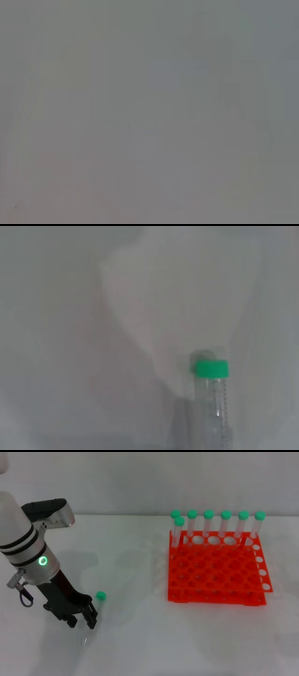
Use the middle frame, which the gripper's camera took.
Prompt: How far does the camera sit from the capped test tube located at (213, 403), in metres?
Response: 0.208

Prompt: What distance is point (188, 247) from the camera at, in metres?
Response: 0.208

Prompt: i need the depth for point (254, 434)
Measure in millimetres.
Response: 225

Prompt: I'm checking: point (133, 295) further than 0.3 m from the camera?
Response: no

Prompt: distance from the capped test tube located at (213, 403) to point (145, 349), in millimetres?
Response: 63

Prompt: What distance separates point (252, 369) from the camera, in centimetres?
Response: 22.4

